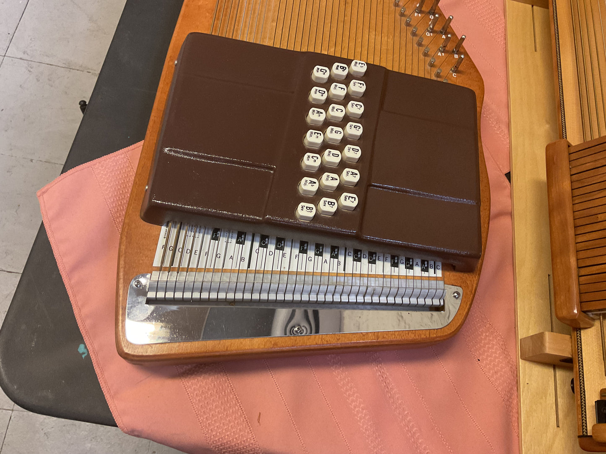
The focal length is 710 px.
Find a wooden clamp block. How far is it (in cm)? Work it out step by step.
Pixel: (547, 349)
Edge pixels: (520, 345), (571, 352)
Size in pixels = √((571 − 520)² + (352 − 345)²) = 51 px
True size ≈ 4.7 cm
Depth = focal length × true size ÷ size in pixels = 710 × 4.7 ÷ 51 = 65.4 cm
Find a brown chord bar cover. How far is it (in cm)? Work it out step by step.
Pixel: (267, 152)
Edge pixels: (163, 120), (478, 183)
Size in pixels = √((478 − 163)² + (183 − 120)²) = 321 px
True size ≈ 28.4 cm
Depth = focal length × true size ÷ size in pixels = 710 × 28.4 ÷ 321 = 62.8 cm
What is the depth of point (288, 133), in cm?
62.3
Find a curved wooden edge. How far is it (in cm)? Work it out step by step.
Pixel: (563, 237)
Edge pixels: (554, 143), (573, 326)
Size in pixels = √((573 − 554)² + (326 − 143)²) = 184 px
True size ≈ 16.8 cm
Depth = focal length × true size ÷ size in pixels = 710 × 16.8 ÷ 184 = 64.8 cm
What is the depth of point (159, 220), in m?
0.610
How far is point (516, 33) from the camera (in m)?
0.835
